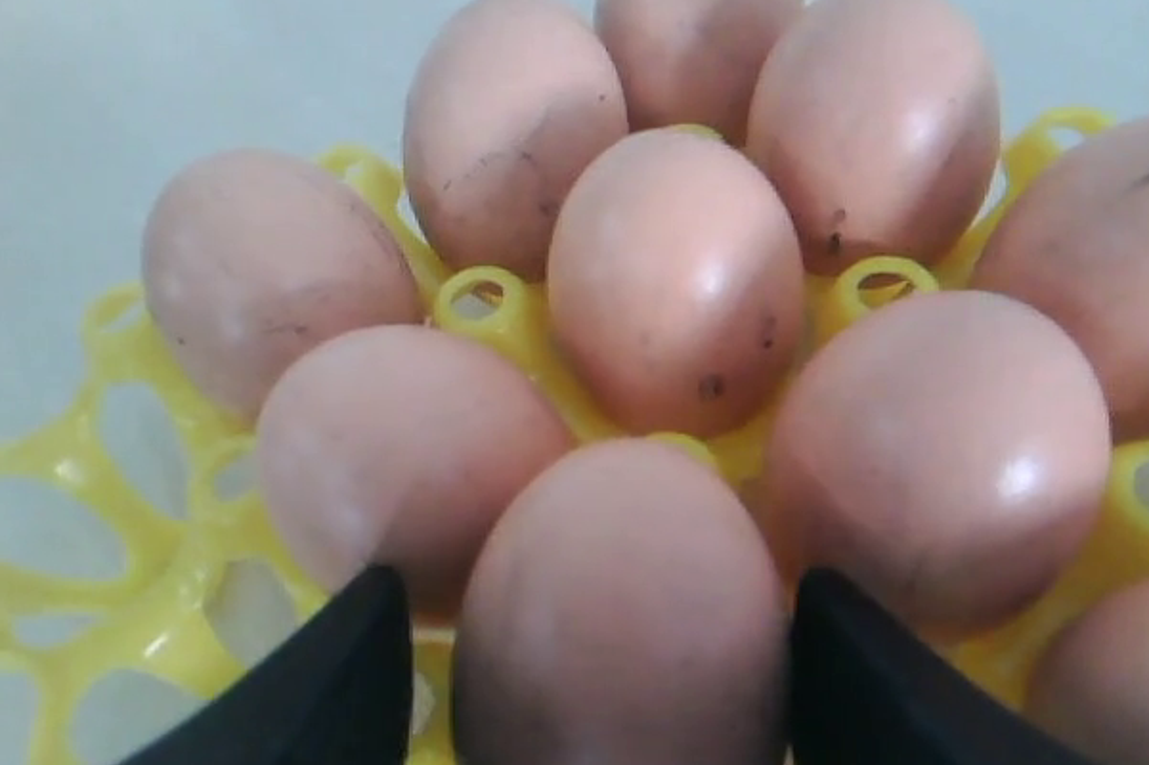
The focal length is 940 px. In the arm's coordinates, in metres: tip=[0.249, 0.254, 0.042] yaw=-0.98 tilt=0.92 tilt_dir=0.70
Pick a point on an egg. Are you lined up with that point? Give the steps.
Egg: at (624, 706)
Going straight down, the gripper lands at: (604, 637)
Gap right in the picture: about 0.004 m
Gap up in the picture: about -0.014 m
Picture right, in the arm's axes = (cos(yaw), sin(yaw)) = (cos(-0.98), sin(-0.98)) = (0.557, -0.830)
Picture up, in the arm's axes = (-sin(yaw), cos(yaw)) = (0.830, 0.557)
Move = gap right * picture right + gap up * picture up = 0.004 * (0.557, -0.830) + (-0.014) * (0.830, 0.557) = (-0.009, -0.011) m
Goal = tip + move = (0.249, 0.254) + (-0.009, -0.011) = (0.240, 0.243) m
Length of the move = sqrt((-0.009)^2 + (-0.011)^2) = 0.014 m
Lined up (within 0.02 m)? 0.014 < 0.02, so yes
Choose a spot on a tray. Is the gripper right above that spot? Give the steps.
Tray: at (115, 448)
Going straight down, the gripper lands at: (604, 637)
Gap right in the picture: about -0.113 m
Gap up in the picture: about 0.059 m
Picture right, in the arm's axes = (cos(yaw), sin(yaw)) = (cos(-0.98), sin(-0.98)) = (0.557, -0.830)
Picture up, in the arm's axes = (-sin(yaw), cos(yaw)) = (0.830, 0.557)
Move = gap right * picture right + gap up * picture up = -0.113 * (0.557, -0.830) + 0.059 * (0.830, 0.557) = (-0.014, 0.127) m
Goal = tip + move = (0.249, 0.254) + (-0.014, 0.127) = (0.235, 0.381) m
Length of the move = sqrt((-0.014)^2 + 0.127^2) = 0.128 m
Lined up (within 0.02 m)? 0.128 >= 0.02, so no
